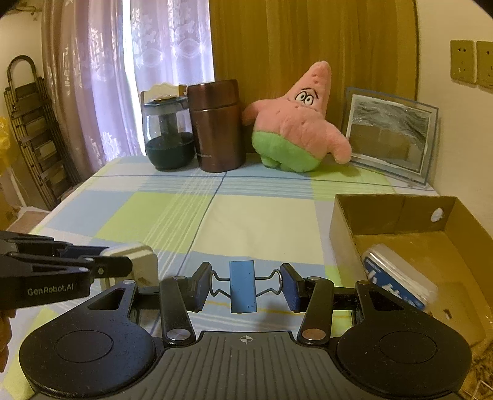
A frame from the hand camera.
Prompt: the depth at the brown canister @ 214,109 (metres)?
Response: Its depth is about 0.419 metres.

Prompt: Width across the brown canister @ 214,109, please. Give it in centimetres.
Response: Just about 10.2 centimetres.

